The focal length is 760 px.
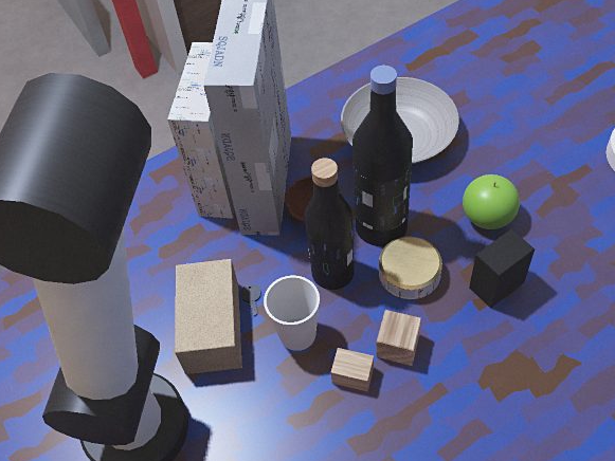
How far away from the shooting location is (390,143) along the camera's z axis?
91.6 centimetres

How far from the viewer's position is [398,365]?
98.0cm

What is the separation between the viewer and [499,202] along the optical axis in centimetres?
103.3

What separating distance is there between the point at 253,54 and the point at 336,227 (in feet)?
0.76

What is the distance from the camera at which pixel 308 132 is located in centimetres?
121.7

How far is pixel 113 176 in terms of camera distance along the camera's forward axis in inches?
19.34

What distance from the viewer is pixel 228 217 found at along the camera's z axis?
1128mm

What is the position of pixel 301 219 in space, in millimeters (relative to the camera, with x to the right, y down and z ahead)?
(-9, -16, 1086)

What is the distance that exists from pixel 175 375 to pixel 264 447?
0.15m

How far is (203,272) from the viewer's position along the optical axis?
1.00m

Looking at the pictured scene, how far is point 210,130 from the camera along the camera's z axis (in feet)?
3.17

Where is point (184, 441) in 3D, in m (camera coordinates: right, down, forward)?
(-0.152, 0.261, 0.938)

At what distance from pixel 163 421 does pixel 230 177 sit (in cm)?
32.1

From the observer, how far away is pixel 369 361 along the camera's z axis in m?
0.95

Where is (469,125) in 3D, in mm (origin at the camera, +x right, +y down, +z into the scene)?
(257, -168, 1201)
